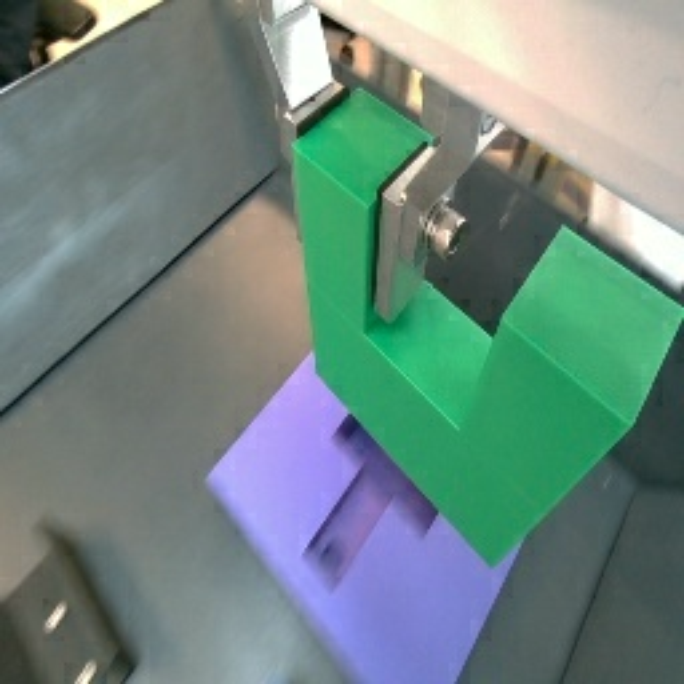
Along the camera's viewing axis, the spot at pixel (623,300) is 9.7 centimetres out.
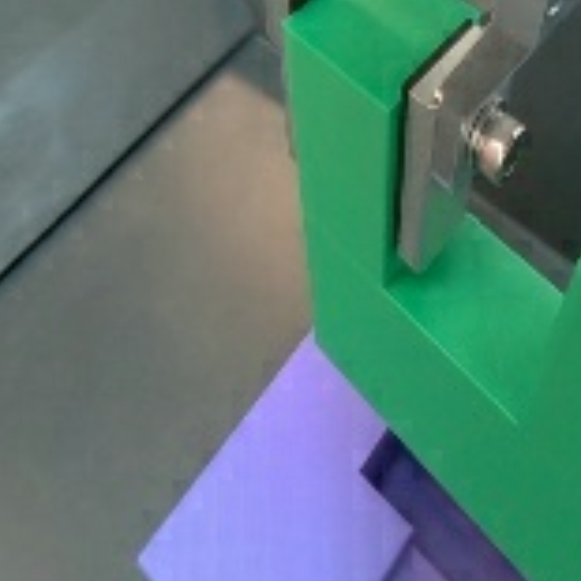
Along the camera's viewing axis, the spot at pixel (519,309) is 14.4 centimetres out.
